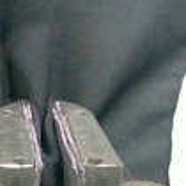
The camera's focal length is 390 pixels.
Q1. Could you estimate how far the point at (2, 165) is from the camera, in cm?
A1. about 7.7 cm

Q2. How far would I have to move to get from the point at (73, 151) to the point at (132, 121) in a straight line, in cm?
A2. about 6.8 cm

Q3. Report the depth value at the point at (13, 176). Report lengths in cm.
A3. about 7.7 cm

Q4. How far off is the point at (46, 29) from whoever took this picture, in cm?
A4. about 14.7 cm

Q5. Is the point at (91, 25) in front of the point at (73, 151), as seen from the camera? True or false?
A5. false

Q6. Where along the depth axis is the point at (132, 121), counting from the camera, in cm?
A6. about 15.3 cm

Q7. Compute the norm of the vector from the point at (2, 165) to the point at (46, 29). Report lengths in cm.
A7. about 8.0 cm

